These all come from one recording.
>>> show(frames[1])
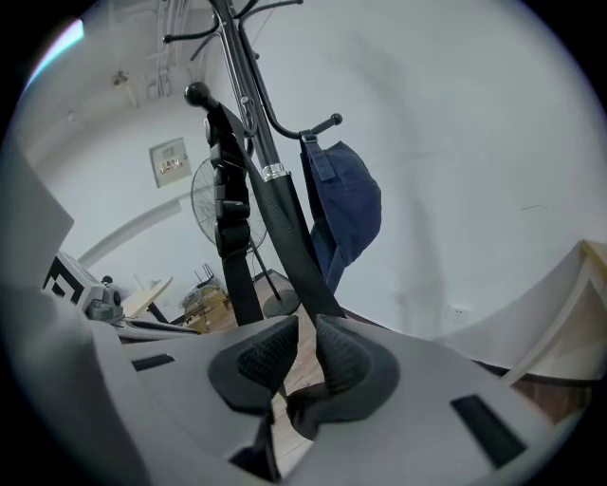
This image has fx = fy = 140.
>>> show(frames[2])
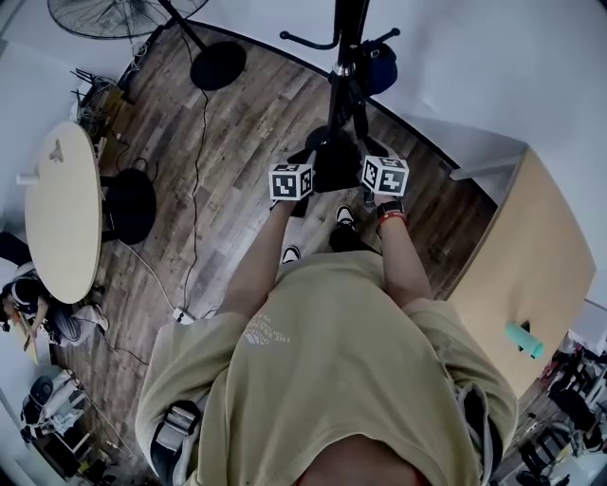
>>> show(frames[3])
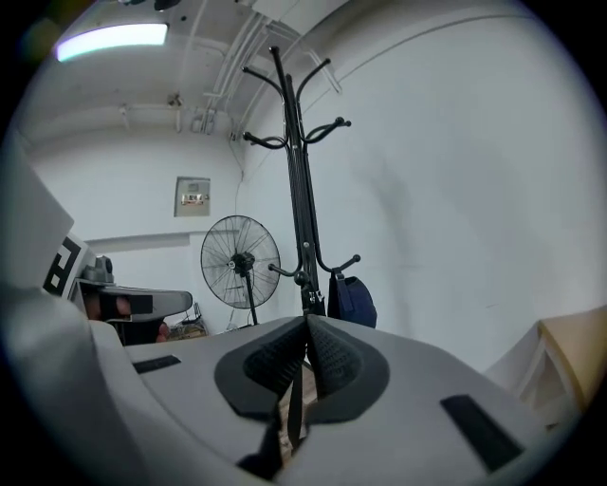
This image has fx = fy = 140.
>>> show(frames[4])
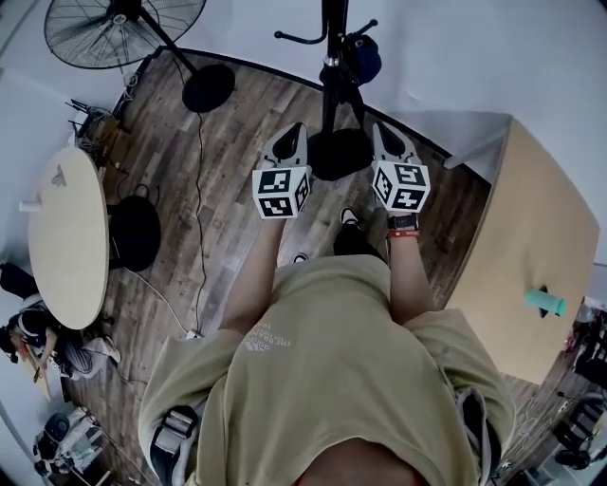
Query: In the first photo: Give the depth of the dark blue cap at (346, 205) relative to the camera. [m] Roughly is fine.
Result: 0.19
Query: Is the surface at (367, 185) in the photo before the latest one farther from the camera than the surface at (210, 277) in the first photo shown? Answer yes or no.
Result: No
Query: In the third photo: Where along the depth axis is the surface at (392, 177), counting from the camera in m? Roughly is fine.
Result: 0.56
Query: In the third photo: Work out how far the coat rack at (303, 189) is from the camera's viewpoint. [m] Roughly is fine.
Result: 0.34
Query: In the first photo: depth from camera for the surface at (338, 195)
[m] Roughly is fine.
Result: 0.18
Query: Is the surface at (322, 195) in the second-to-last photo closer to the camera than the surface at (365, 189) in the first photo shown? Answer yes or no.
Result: No
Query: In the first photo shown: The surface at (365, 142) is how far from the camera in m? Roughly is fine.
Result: 0.44
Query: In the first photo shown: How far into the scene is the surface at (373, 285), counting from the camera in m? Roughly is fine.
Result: 0.70
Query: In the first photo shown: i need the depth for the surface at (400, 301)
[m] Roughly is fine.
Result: 0.59
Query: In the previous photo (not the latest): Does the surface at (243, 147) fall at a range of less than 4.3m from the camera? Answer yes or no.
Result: Yes
